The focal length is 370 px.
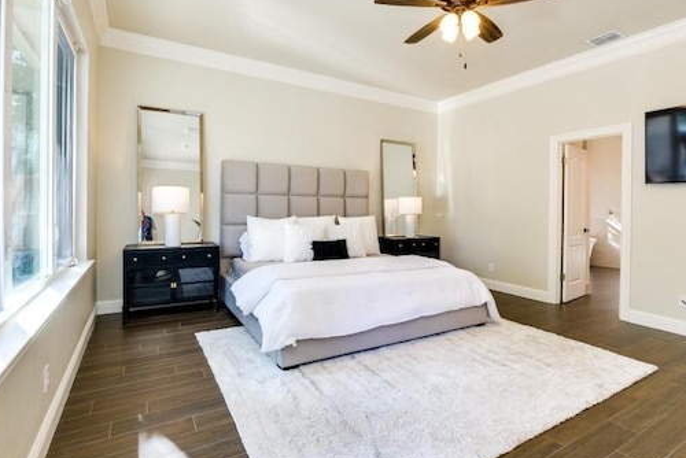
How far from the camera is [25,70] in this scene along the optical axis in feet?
6.67

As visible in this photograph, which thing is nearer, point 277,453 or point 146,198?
point 277,453

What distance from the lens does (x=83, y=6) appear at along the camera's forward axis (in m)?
2.97

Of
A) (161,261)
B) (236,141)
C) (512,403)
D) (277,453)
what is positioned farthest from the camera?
(236,141)

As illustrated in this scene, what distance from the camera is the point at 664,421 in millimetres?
2133

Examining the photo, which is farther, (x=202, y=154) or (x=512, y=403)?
(x=202, y=154)

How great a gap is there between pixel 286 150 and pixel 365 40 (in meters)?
1.80

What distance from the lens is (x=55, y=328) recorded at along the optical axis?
215cm

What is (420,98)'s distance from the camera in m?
5.97

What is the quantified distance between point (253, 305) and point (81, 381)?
123 centimetres

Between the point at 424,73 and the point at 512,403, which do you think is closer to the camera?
the point at 512,403

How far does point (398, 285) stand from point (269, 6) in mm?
2825

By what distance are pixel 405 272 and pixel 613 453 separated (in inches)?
74.9

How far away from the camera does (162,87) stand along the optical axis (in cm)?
431

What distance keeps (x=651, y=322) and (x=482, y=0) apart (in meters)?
3.63

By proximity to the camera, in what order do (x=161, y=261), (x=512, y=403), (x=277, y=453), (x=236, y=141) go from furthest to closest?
(x=236, y=141) → (x=161, y=261) → (x=512, y=403) → (x=277, y=453)

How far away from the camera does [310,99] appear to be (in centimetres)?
514

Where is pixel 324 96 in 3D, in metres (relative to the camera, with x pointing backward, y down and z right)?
(-5.24, -1.94, -0.26)

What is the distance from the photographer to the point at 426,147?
6.17 m

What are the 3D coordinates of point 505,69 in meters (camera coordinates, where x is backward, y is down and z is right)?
(-4.63, -2.11, 2.14)

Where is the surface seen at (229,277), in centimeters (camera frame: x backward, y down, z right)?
(-428, 54, -128)

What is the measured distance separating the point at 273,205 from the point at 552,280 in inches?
147

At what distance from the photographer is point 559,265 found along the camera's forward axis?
4638mm
